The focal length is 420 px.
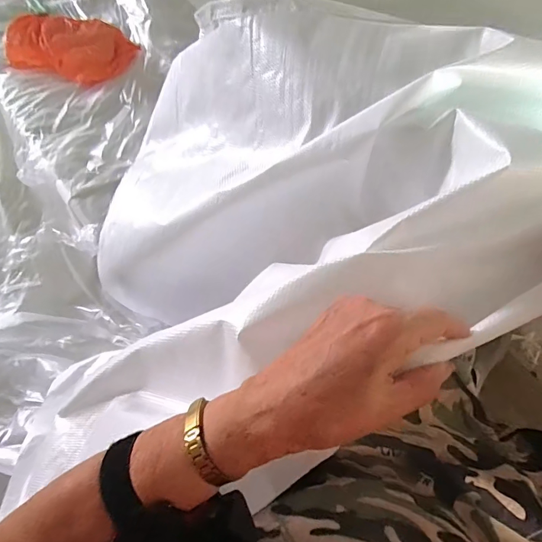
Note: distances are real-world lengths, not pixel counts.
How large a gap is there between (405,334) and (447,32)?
0.302 m

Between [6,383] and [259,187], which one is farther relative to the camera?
[6,383]

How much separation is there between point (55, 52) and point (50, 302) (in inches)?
25.93

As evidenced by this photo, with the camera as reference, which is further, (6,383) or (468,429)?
(6,383)

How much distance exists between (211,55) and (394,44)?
22.9cm

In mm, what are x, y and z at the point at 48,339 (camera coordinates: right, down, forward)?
(-552, 172, 1043)

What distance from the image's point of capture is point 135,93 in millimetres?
787

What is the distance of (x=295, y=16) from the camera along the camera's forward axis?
1.360 feet

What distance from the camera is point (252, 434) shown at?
0.728 feet

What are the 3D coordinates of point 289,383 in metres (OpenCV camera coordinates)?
(0.010, 0.060, 0.222)

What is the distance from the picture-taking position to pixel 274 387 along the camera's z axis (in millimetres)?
227

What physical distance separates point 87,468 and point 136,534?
0.051 meters

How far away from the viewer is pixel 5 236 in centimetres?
119.0

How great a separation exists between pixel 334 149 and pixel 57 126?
637 mm

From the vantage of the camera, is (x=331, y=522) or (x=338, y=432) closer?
(x=338, y=432)

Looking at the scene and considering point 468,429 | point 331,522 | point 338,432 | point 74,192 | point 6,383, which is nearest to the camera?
point 338,432

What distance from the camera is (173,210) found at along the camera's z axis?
20.89 inches

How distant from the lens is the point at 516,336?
37.19 inches

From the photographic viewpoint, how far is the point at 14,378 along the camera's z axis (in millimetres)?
994

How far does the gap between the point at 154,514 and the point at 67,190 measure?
0.641 meters

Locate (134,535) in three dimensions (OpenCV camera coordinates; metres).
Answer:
(-0.078, 0.150, 0.235)

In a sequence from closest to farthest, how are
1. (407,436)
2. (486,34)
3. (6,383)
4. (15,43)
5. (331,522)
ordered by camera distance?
(331,522) → (486,34) → (407,436) → (15,43) → (6,383)

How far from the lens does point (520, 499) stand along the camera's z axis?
36.2 centimetres
